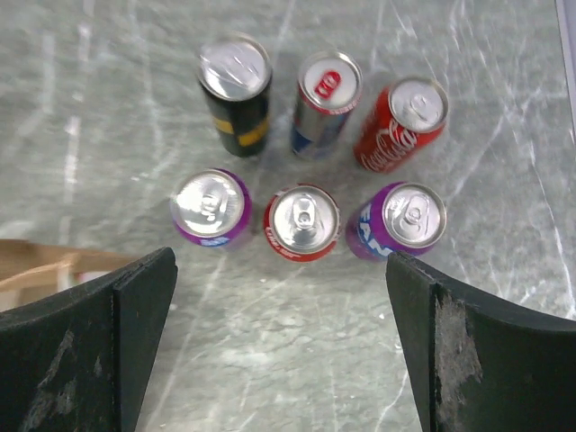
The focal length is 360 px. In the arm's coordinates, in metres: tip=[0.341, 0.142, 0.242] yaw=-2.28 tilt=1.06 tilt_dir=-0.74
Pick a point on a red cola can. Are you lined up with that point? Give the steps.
Red cola can: pixel (406, 121)
Going straight down, the gripper lands at: (279, 267)
Gap right in the image ≈ 0.105 m
Gap up in the image ≈ 0.120 m
Image right, in the arm's axes = (cos(yaw), sin(yaw)) = (cos(-2.28), sin(-2.28)) = (-0.651, -0.759)
Image up, in the arm's axes = (-sin(yaw), cos(yaw)) = (0.759, -0.651)
Move = gap right × image right + gap up × image up = 0.105 × (-0.651, -0.759) + 0.120 × (0.759, -0.651) = (0.023, -0.158) m
Target = tip + move = (0.341, 0.142) + (0.023, -0.158) = (0.364, -0.016) m
Length of the move = √(0.023² + (-0.158)²) = 0.160 m
Lined up (within 0.02 m)? 0.160 ≥ 0.02, so no
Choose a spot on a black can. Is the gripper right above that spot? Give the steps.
Black can: pixel (237, 89)
Going straight down, the gripper lands at: (279, 267)
Gap right in the image ≈ -0.035 m
Gap up in the image ≈ 0.127 m
Image right, in the arm's axes = (cos(yaw), sin(yaw)) = (cos(-2.28), sin(-2.28)) = (-0.651, -0.759)
Image up, in the arm's axes = (-sin(yaw), cos(yaw)) = (0.759, -0.651)
Move = gap right × image right + gap up × image up = -0.035 × (-0.651, -0.759) + 0.127 × (0.759, -0.651) = (0.119, -0.056) m
Target = tip + move = (0.341, 0.142) + (0.119, -0.056) = (0.460, 0.086) m
Length of the move = √(0.119² + (-0.056)²) = 0.132 m
Lined up (within 0.02 m)? 0.132 ≥ 0.02, so no
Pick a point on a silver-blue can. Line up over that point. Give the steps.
Silver-blue can: pixel (325, 99)
Going straight down, the gripper lands at: (279, 267)
Gap right in the image ≈ 0.032 m
Gap up in the image ≈ 0.128 m
Image right, in the arm's axes = (cos(yaw), sin(yaw)) = (cos(-2.28), sin(-2.28)) = (-0.651, -0.759)
Image up, in the arm's axes = (-sin(yaw), cos(yaw)) = (0.759, -0.651)
Move = gap right × image right + gap up × image up = 0.032 × (-0.651, -0.759) + 0.128 × (0.759, -0.651) = (0.076, -0.108) m
Target = tip + move = (0.341, 0.142) + (0.076, -0.108) = (0.417, 0.034) m
Length of the move = √(0.076² + (-0.108)²) = 0.132 m
Lined up before the move (within 0.02 m)? 0.132 ≥ 0.02, so no
